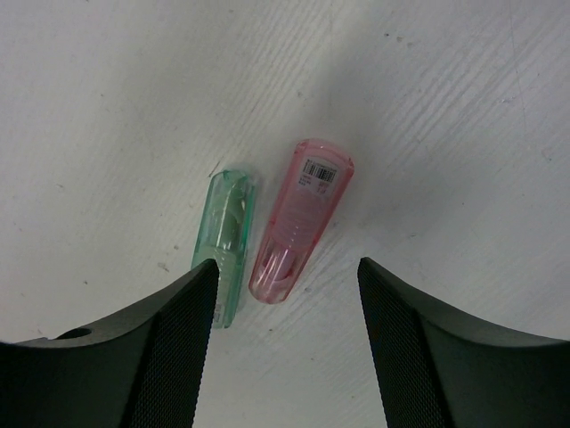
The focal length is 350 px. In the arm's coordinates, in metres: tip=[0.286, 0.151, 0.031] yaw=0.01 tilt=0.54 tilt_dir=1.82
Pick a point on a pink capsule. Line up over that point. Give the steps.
Pink capsule: at (300, 219)
Where the gripper would land: (292, 251)
Offset right in the image ≈ 0.003 m
Offset up in the image ≈ 0.015 m
Image right, in the arm's axes = (cos(yaw), sin(yaw)) = (cos(0.01), sin(0.01)) = (1.000, 0.010)
Image up, in the arm's axes = (-sin(yaw), cos(yaw)) = (-0.010, 1.000)
Move = offset right × image right + offset up × image up = 0.003 × (1.000, 0.010) + 0.015 × (-0.010, 1.000) = (0.003, 0.015) m
Goal = tip + move = (0.286, 0.151) + (0.003, 0.015) = (0.289, 0.166) m
Distance to move = √(0.003² + 0.015²) = 0.015 m
Lined up to begin with (within 0.02 m)? 0.015 < 0.02, so yes
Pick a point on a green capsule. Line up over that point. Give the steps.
Green capsule: at (227, 242)
Where the gripper would land: (292, 251)
Offset right in the image ≈ -0.031 m
Offset up in the image ≈ 0.002 m
Image right, in the arm's axes = (cos(yaw), sin(yaw)) = (cos(0.01), sin(0.01)) = (1.000, 0.010)
Image up, in the arm's axes = (-sin(yaw), cos(yaw)) = (-0.010, 1.000)
Move = offset right × image right + offset up × image up = -0.031 × (1.000, 0.010) + 0.002 × (-0.010, 1.000) = (-0.031, 0.002) m
Goal = tip + move = (0.286, 0.151) + (-0.031, 0.002) = (0.255, 0.153) m
Distance to move = √((-0.031)² + 0.002²) = 0.031 m
Lined up to begin with (within 0.02 m)? 0.031 ≥ 0.02, so no
